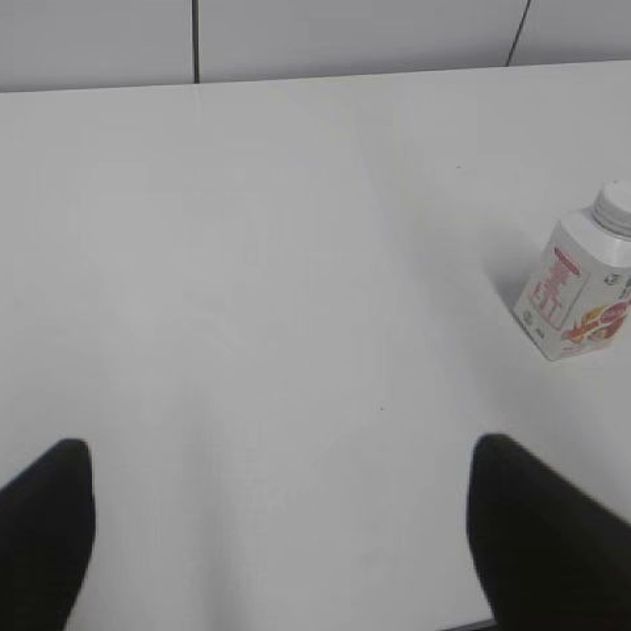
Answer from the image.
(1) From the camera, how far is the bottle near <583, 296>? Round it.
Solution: 41 cm from the camera.
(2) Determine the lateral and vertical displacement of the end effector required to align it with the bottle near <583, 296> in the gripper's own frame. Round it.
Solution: Go 19 cm right and 7 cm down.
